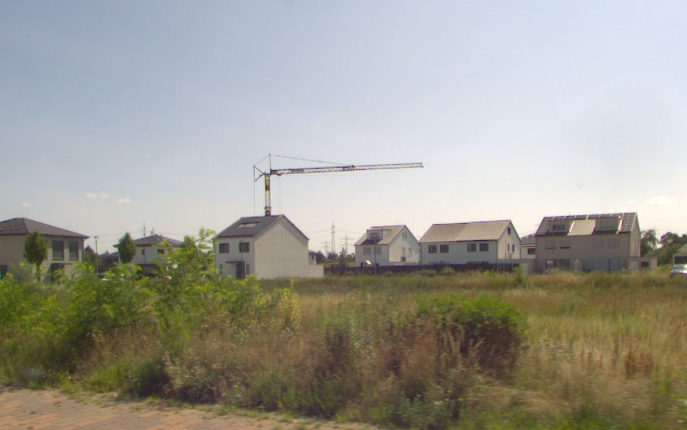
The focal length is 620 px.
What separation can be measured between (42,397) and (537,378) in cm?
550

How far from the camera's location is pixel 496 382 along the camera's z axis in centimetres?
620

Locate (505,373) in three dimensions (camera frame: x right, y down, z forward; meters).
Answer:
(1.71, 1.60, 6.44)

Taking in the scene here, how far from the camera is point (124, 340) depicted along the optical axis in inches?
336

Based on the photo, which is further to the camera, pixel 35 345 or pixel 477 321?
pixel 35 345

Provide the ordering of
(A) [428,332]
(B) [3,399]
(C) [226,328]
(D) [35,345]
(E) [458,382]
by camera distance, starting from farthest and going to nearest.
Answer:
(D) [35,345], (C) [226,328], (B) [3,399], (A) [428,332], (E) [458,382]

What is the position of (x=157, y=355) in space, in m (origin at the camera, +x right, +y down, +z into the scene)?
(-2.29, 1.66, 7.53)

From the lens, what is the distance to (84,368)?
790 cm

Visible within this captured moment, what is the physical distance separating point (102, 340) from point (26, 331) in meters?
2.03

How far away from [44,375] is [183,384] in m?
2.57

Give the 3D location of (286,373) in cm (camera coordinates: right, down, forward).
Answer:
(-61, 160, 645)

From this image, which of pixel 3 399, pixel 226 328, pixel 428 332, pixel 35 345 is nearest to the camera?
pixel 428 332

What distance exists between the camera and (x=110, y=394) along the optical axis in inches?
274

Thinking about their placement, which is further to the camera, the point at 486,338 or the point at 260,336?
the point at 260,336

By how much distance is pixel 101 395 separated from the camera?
23.2 ft

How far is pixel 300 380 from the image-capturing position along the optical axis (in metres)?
6.18

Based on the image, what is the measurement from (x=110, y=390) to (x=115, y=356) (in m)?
0.78

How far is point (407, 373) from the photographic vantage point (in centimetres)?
586

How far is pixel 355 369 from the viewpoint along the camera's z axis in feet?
21.2

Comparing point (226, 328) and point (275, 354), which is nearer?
point (275, 354)

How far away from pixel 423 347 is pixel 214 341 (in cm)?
281

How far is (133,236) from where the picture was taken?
77846mm

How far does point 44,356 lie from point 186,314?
2.08 meters
